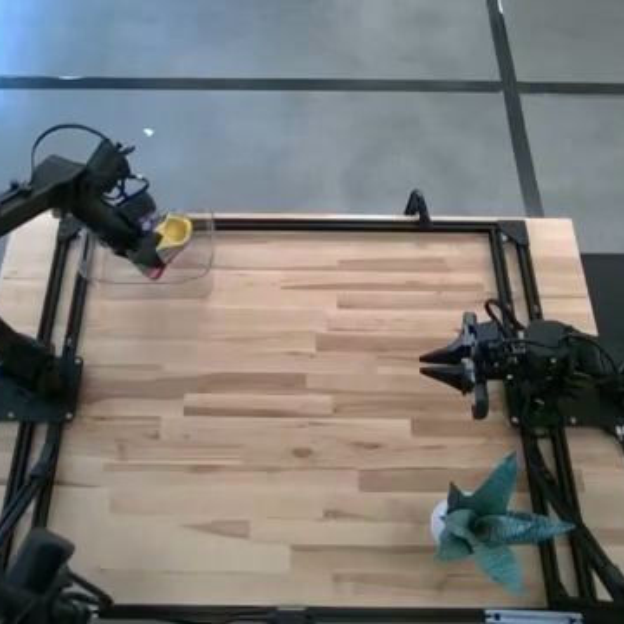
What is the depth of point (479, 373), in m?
0.88
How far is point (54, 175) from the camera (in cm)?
81.2
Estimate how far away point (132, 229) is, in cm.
96.0
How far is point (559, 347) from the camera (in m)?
0.78
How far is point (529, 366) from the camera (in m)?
0.85
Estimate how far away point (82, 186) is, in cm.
83.4
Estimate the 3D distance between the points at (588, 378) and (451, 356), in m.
0.20
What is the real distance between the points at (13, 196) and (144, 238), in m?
0.21
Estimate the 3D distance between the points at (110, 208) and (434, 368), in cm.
59.7
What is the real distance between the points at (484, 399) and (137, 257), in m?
0.59
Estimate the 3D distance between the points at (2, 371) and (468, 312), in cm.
80.3
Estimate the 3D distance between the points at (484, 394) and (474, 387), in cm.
1.8
